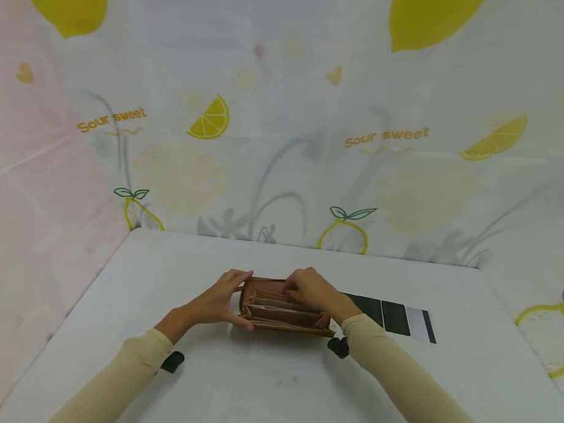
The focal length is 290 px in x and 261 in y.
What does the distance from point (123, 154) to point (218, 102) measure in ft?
0.947

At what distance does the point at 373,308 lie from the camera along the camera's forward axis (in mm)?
678

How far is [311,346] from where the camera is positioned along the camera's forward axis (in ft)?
1.941

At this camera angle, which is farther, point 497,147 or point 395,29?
point 497,147

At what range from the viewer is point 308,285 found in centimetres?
51.8

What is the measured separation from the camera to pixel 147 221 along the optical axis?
0.796 m

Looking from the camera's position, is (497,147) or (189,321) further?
(497,147)

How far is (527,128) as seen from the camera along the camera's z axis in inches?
22.75

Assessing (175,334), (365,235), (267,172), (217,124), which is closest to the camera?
(175,334)

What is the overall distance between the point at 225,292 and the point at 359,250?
16.62 inches

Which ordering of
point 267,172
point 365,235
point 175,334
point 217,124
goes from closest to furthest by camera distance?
1. point 175,334
2. point 217,124
3. point 267,172
4. point 365,235

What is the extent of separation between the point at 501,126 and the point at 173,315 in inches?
27.97

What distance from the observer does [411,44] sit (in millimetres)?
484

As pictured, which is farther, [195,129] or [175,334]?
[195,129]

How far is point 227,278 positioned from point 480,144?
0.576 meters

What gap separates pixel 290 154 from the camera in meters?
0.640

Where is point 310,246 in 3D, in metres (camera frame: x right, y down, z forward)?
(0.078, 0.105, 0.800)

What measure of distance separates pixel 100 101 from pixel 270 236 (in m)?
0.528

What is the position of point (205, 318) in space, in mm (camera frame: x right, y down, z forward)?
(-133, 207, 494)

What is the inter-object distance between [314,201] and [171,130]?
0.376 m

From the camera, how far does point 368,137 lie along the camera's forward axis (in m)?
0.603

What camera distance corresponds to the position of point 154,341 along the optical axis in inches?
16.77

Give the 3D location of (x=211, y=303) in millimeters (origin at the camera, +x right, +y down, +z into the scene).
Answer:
(-126, 182, 503)
